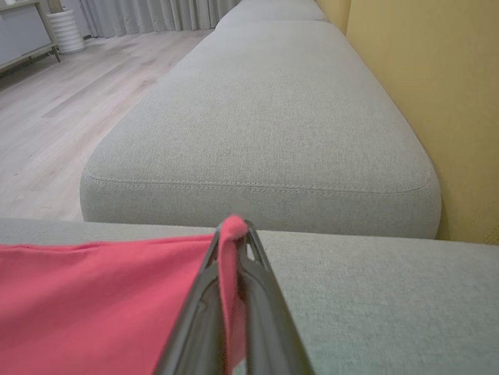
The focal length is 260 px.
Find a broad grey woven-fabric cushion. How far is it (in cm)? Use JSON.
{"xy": [267, 137], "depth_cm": 38.1}
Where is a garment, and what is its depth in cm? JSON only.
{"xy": [16, 309], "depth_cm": 17.6}
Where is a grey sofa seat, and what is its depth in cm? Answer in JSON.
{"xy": [409, 306], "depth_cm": 17.6}
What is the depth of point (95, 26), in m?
3.020
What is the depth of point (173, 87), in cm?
54.7
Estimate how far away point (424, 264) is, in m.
0.210
